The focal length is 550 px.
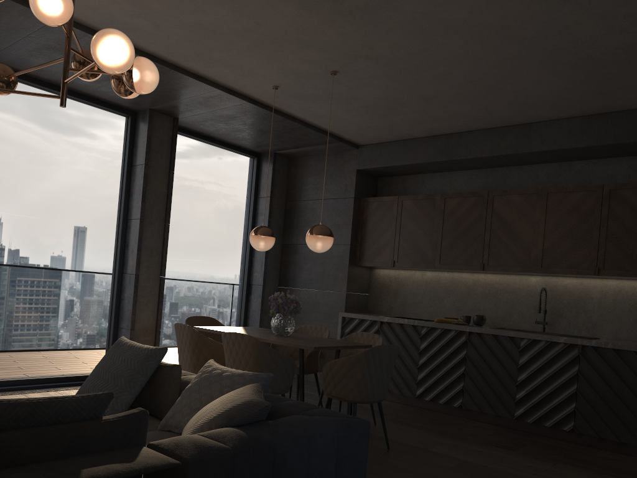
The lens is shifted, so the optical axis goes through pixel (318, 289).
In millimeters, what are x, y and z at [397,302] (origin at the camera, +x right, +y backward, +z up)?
(1000, -6978, -162)

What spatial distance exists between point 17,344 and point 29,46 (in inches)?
107

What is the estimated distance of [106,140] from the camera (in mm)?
5908

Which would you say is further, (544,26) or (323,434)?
(544,26)

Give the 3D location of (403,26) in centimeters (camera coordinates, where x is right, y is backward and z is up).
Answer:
(59, -379, 181)

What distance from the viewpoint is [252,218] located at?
24.7ft

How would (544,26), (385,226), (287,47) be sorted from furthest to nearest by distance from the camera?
(385,226), (287,47), (544,26)

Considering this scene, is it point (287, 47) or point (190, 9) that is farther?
point (287, 47)

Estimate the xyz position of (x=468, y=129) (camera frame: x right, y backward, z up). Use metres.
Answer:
(1.61, -5.92, 1.72)

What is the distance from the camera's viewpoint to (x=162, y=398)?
3.19 m

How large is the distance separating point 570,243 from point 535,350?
1.10 m

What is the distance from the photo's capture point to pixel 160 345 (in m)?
6.58

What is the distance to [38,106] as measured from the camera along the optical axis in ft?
17.6

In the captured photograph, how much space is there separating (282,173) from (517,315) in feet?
11.9

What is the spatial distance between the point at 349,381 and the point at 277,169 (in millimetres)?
4247

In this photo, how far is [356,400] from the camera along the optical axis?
4.04 m

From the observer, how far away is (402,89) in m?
4.93

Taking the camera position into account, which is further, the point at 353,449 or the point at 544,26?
the point at 544,26

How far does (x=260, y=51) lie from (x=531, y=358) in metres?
3.70

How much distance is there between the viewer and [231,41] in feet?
13.9

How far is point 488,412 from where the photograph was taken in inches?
219

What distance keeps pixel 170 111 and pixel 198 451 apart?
4.90 meters

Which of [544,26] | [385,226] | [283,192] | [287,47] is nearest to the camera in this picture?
[544,26]
